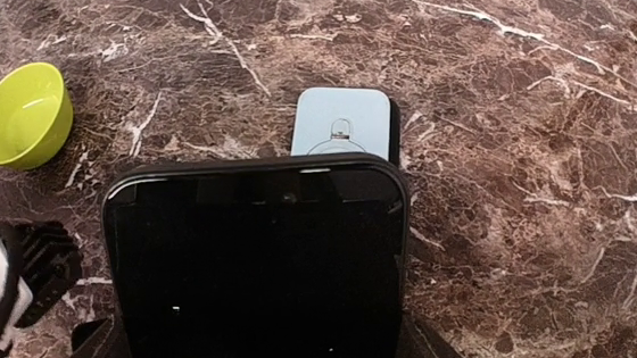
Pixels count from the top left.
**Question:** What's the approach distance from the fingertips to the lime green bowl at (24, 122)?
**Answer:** About 271 mm, forward only.

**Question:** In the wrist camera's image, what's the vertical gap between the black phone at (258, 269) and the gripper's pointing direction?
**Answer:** Nudge it 23 mm up.

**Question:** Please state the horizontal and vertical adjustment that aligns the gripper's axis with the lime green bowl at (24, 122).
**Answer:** Go 253 mm left and 48 mm down.

